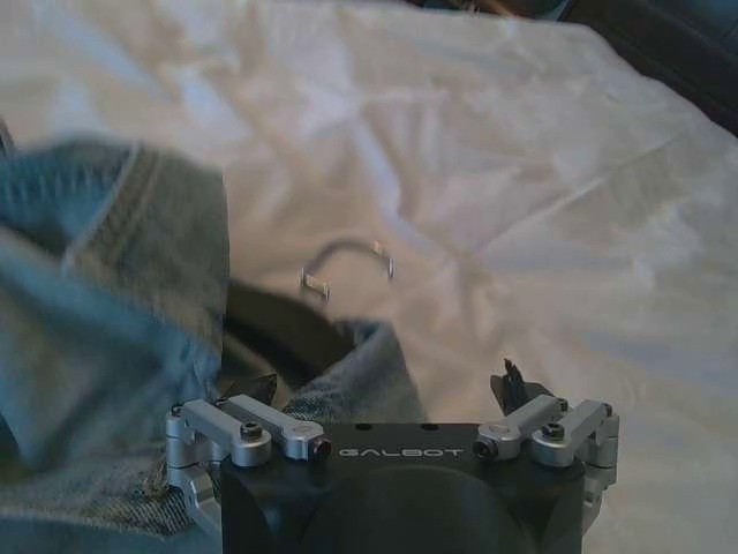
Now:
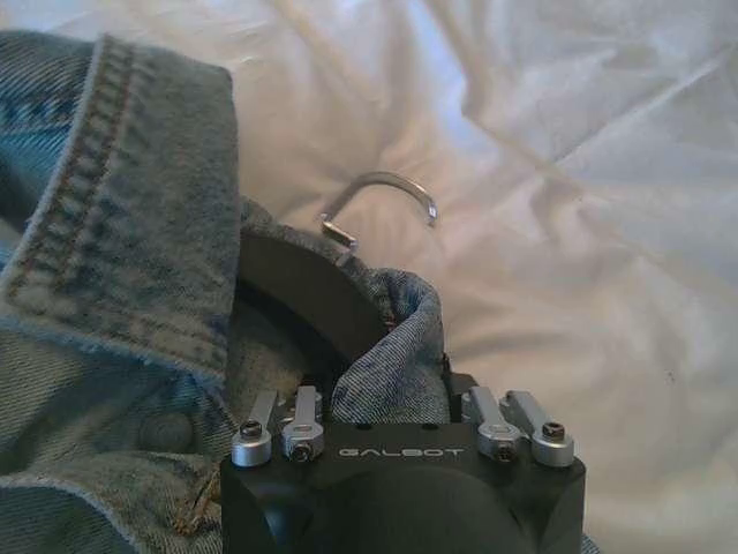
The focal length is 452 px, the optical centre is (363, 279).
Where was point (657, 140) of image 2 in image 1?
[553, 238]
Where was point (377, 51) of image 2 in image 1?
[334, 161]
